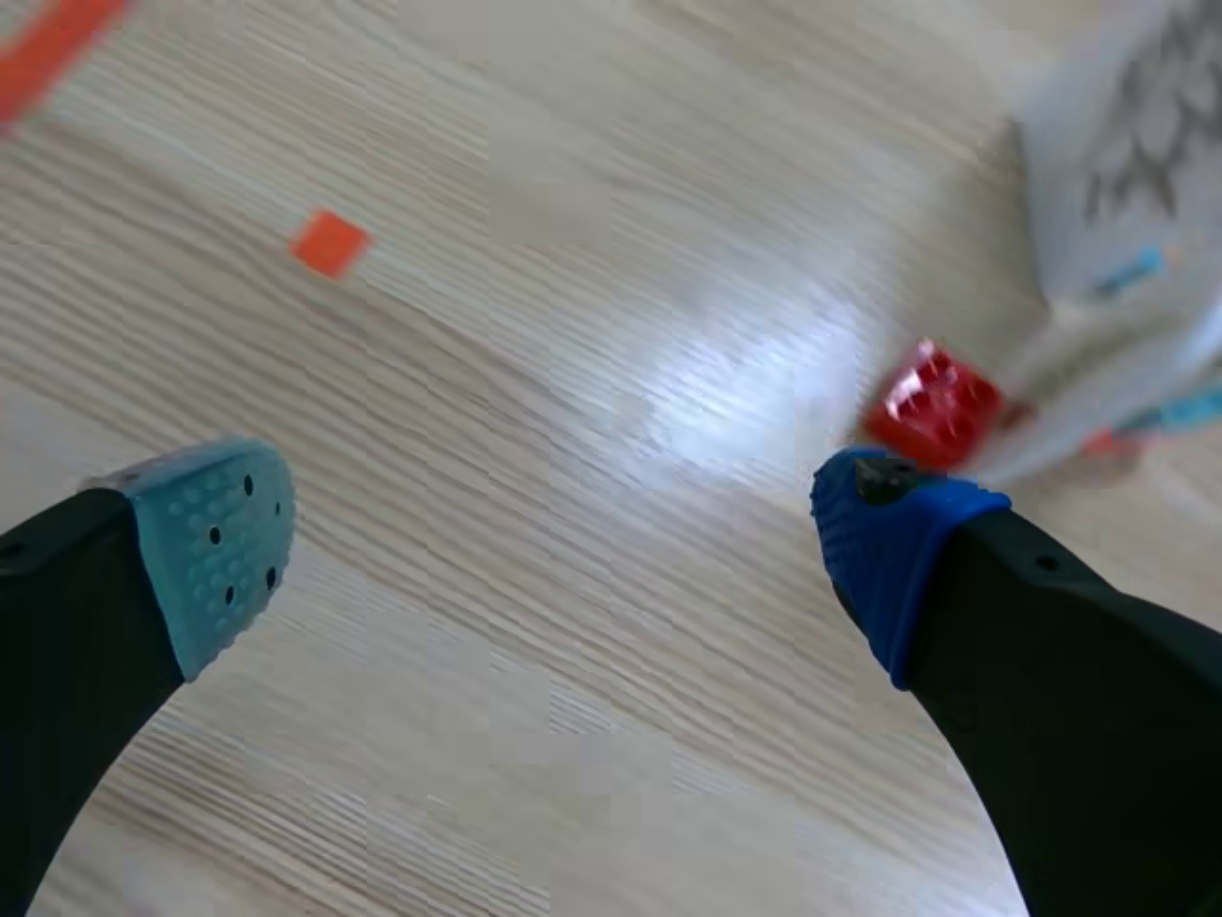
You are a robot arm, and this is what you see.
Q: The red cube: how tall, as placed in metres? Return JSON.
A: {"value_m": 0.019}
